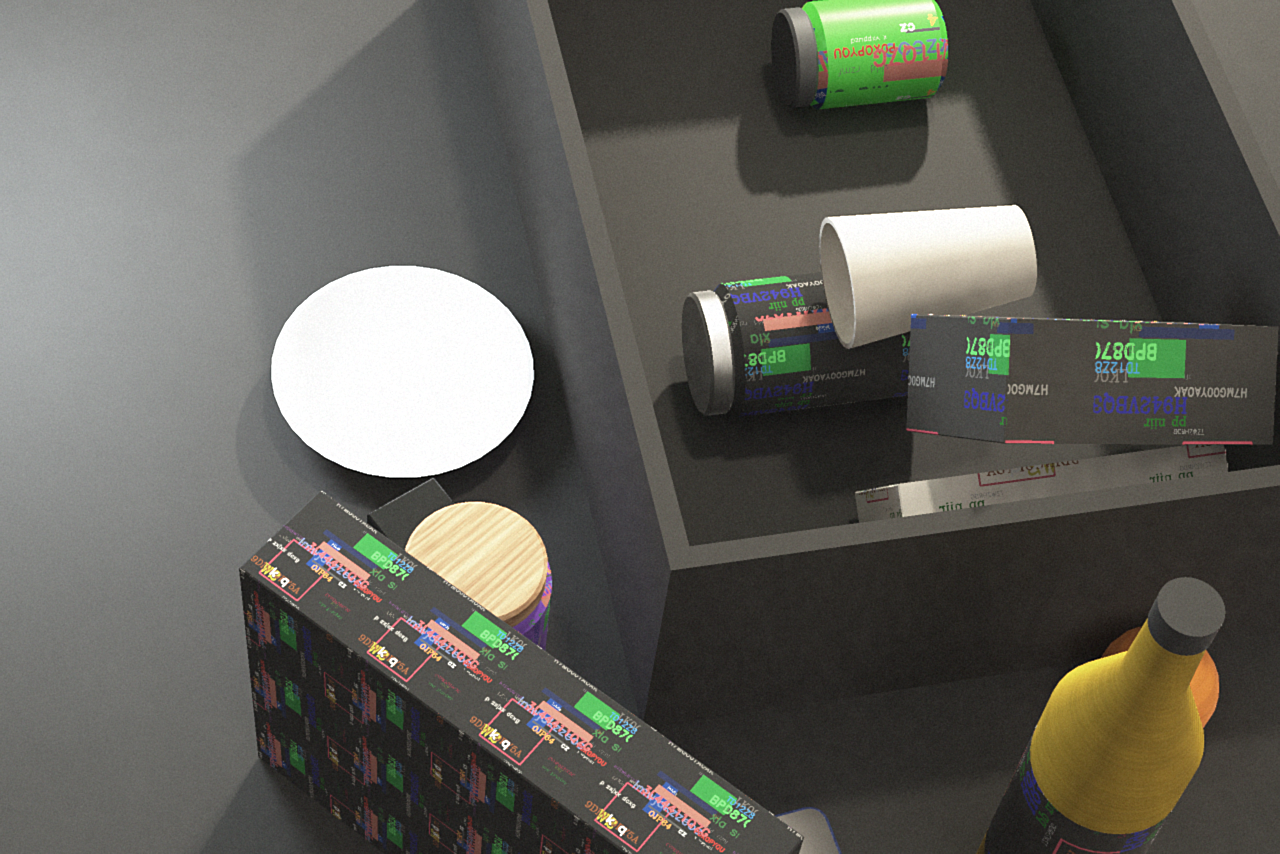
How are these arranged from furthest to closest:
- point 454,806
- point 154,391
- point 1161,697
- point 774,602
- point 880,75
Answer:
point 880,75
point 154,391
point 774,602
point 454,806
point 1161,697

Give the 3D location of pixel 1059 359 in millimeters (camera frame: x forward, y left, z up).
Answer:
(1250, -219, 35)

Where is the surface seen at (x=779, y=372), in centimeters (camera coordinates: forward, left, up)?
(139.3, -8.1, 3.2)

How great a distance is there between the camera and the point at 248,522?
4.527ft

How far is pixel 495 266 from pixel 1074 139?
40.5 cm

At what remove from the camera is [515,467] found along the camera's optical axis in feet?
4.648

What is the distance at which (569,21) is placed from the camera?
1.623 m

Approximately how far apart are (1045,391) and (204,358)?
1.685 feet

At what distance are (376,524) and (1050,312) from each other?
46.3 centimetres

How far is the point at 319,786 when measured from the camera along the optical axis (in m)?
1.264

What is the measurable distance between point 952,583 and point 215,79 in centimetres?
62.4

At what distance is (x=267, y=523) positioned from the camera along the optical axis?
4.529 ft

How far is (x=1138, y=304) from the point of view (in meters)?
1.524

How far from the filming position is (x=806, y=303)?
1.399 metres

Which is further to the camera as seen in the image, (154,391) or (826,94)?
(826,94)

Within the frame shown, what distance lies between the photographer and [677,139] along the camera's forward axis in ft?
5.153

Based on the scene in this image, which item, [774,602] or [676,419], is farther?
[676,419]
